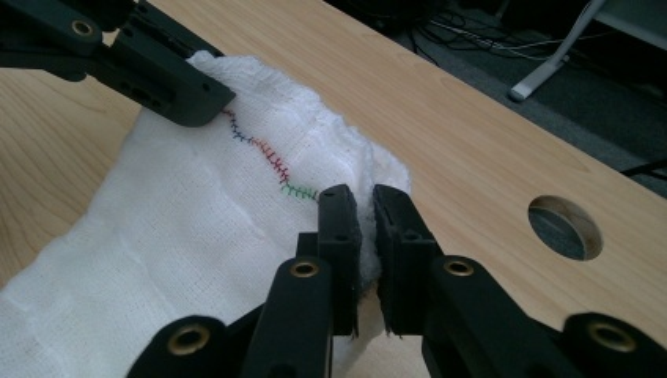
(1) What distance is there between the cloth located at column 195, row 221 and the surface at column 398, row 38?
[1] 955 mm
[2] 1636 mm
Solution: [2] 1636 mm
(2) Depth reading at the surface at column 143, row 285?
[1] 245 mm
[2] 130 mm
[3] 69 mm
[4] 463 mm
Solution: [2] 130 mm
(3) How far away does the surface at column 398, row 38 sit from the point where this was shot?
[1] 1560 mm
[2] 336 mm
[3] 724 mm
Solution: [1] 1560 mm
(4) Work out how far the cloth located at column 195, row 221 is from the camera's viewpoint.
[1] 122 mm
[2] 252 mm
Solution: [1] 122 mm
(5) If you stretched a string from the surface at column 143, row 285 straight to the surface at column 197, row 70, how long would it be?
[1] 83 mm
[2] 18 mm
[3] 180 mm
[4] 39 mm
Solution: [1] 83 mm
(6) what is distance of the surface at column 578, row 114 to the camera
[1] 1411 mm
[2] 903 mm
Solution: [1] 1411 mm
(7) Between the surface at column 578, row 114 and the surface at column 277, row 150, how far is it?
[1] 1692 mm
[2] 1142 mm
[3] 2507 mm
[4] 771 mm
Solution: [1] 1692 mm
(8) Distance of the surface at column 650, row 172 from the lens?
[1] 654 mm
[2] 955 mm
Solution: [2] 955 mm
